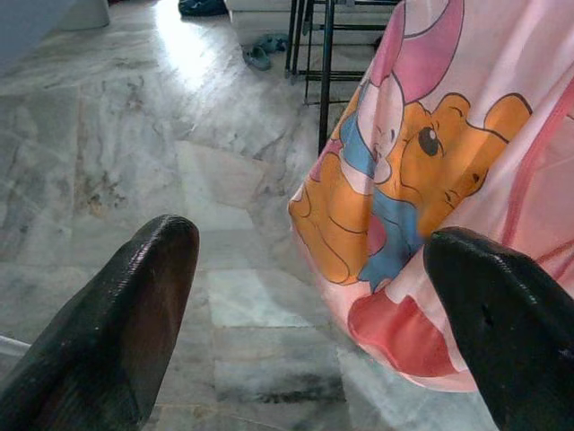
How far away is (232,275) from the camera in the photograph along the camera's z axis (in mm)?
867

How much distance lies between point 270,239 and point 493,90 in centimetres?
70.7

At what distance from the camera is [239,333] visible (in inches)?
30.69

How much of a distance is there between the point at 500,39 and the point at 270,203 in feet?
2.560

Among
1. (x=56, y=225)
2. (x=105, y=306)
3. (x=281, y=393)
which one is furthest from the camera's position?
(x=56, y=225)

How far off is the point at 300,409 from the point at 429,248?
0.697m

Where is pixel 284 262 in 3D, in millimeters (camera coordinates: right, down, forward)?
(-16, 114, 897)

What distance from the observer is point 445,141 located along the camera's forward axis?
330mm

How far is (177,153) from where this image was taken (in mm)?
1122

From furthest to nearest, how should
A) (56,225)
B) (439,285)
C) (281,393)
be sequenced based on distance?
(56,225) → (281,393) → (439,285)

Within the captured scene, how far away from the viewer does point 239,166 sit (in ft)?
3.609

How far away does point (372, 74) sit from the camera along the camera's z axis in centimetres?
35.7

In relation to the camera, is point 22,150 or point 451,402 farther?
point 22,150

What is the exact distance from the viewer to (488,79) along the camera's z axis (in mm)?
282

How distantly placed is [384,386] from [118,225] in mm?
737

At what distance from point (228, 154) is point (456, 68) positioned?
35.20 inches

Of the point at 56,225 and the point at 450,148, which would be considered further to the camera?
the point at 56,225

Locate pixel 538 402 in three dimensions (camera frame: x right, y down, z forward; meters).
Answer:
(0.042, 0.032, 0.062)

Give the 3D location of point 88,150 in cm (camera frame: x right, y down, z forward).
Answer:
(-62.0, -20.0, 110.9)

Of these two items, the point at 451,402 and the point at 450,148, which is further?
the point at 451,402

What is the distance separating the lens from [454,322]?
0.290ft

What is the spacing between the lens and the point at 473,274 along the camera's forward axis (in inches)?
3.14

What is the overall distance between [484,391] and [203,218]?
3.059 ft
